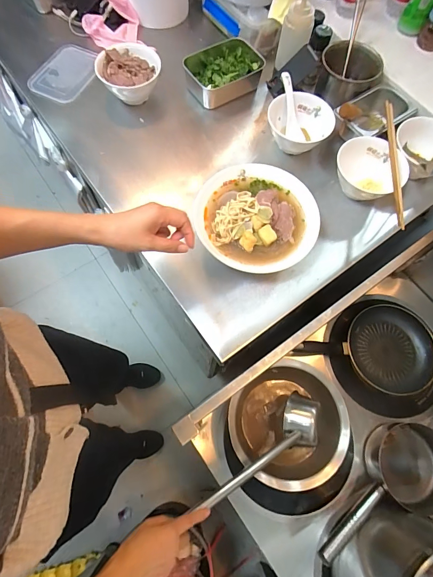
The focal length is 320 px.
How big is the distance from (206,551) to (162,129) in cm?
110.7

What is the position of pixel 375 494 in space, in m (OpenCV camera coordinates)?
(0.360, 0.467, 0.737)

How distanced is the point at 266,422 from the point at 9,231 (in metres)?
0.688

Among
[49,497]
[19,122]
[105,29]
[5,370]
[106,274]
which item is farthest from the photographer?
[106,274]

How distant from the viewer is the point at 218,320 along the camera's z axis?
2.788ft

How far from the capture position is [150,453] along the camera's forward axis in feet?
3.921

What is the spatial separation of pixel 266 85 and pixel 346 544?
1.034 m

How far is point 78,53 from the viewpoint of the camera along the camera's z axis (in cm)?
81.6

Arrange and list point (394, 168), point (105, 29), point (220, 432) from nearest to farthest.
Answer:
point (394, 168) < point (105, 29) < point (220, 432)

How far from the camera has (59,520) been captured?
0.388 m

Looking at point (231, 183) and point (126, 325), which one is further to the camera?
point (126, 325)

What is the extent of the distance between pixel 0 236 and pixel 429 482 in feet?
3.314

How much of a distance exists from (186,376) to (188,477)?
1.164ft

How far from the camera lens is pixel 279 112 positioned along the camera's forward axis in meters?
0.747

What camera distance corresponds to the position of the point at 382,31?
2.804ft

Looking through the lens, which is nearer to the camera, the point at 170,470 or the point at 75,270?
the point at 170,470

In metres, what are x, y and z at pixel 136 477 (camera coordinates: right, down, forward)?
(-0.291, 0.689, 1.182)

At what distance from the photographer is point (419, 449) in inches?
32.92

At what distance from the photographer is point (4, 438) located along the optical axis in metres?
0.261

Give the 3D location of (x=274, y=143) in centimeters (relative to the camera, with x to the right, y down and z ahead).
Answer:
(14.1, -35.5, 79.3)

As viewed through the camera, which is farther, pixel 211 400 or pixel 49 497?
pixel 211 400

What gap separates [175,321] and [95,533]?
2.515 ft

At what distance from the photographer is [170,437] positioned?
47.96 inches
